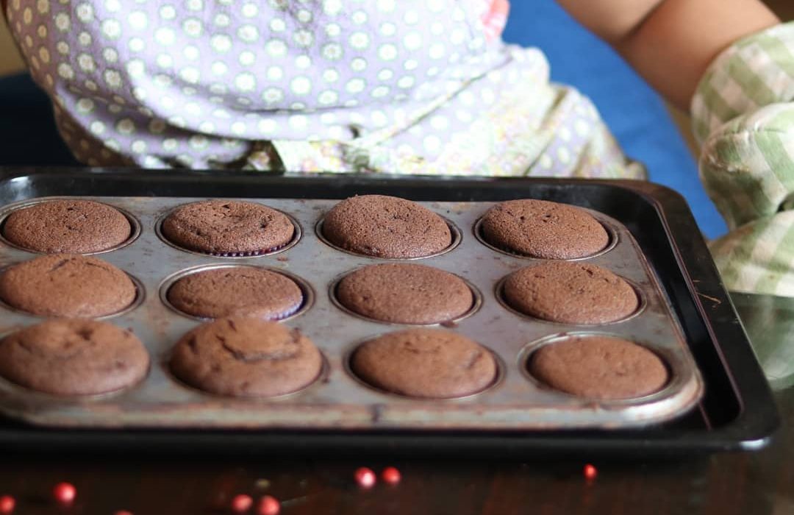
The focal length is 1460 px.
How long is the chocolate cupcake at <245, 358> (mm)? It's about 69 millimeters long.
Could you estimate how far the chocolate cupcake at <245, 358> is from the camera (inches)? Roughly 26.5 inches.
